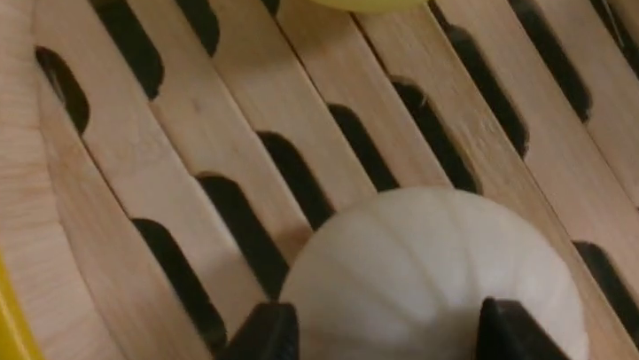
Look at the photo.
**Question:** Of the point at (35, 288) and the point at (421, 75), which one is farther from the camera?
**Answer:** The point at (421, 75)

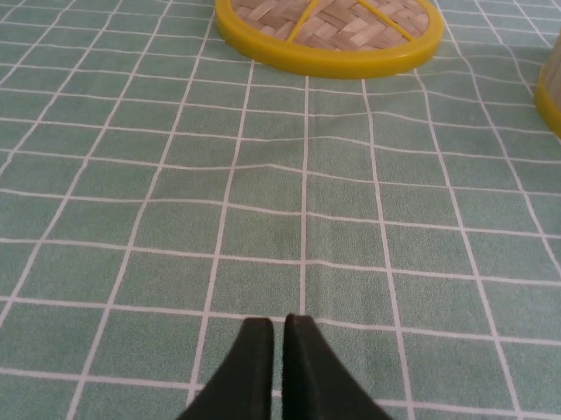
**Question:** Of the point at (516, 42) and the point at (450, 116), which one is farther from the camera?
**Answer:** The point at (516, 42)

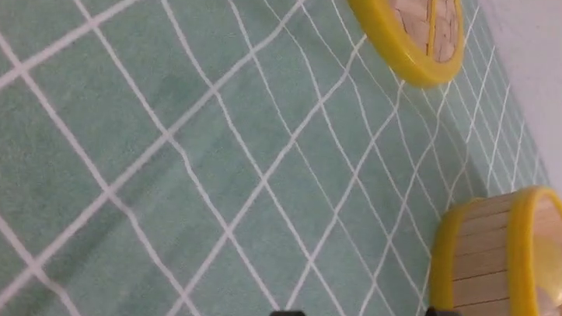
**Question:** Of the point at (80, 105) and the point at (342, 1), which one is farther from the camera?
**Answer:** The point at (342, 1)

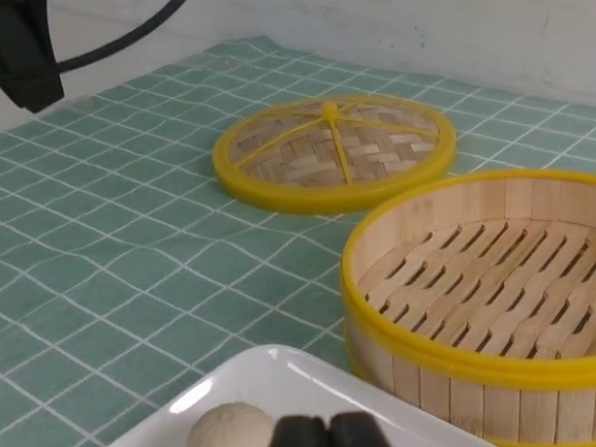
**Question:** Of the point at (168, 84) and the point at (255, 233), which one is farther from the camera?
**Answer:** The point at (168, 84)

